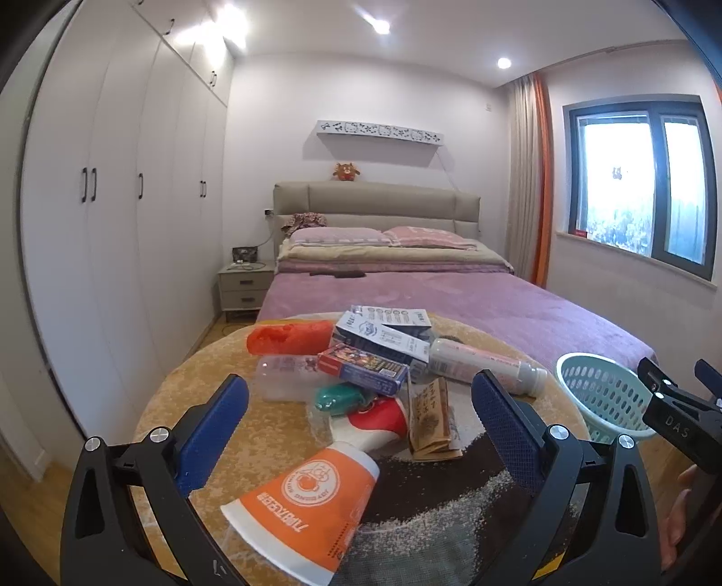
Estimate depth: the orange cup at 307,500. About 15.8 centimetres
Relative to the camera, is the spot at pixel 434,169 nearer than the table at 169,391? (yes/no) No
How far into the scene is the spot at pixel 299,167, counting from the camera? About 223.9 centimetres
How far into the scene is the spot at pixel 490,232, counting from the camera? About 270.2 centimetres
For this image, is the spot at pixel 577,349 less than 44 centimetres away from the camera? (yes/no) No
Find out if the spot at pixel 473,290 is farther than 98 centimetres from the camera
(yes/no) Yes
